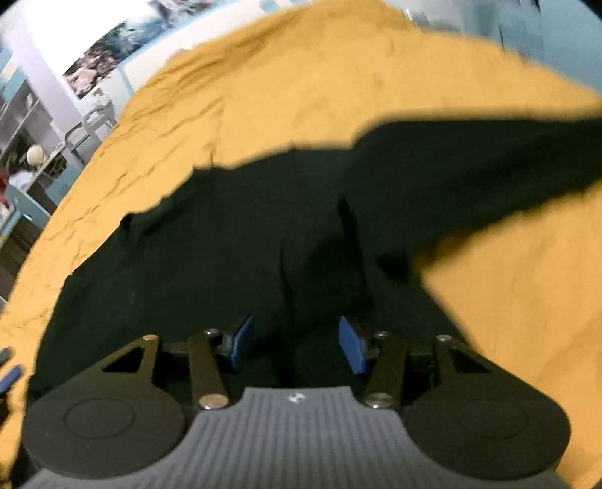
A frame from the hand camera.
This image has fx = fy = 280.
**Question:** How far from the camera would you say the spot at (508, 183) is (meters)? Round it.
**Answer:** It's 0.19 meters away.

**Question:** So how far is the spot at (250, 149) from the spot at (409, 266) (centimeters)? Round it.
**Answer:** approx 32 centimeters

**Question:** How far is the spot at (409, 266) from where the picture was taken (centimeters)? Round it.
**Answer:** It's roughly 19 centimeters from the lens.

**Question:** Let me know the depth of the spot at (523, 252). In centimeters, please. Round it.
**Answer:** It's 15 centimeters away.

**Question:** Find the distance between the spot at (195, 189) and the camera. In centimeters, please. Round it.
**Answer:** It's about 37 centimeters away.

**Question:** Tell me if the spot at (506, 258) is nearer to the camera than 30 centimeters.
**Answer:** Yes.

